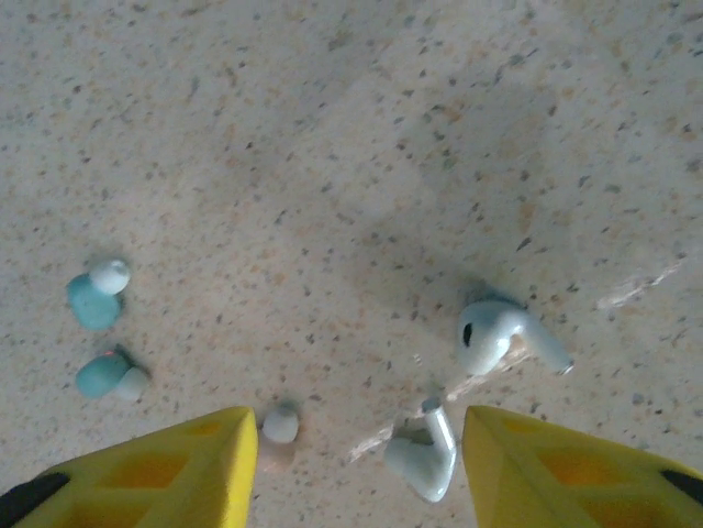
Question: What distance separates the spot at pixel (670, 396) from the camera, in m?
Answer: 0.117 metres.

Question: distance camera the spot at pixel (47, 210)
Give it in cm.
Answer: 15.8 centimetres.

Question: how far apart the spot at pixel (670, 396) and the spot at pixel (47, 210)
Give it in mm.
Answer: 213 millimetres.

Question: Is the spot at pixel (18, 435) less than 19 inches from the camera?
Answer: Yes.

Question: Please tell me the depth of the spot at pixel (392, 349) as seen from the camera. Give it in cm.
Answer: 13.6 centimetres.

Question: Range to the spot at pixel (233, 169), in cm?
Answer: 13.3 centimetres.

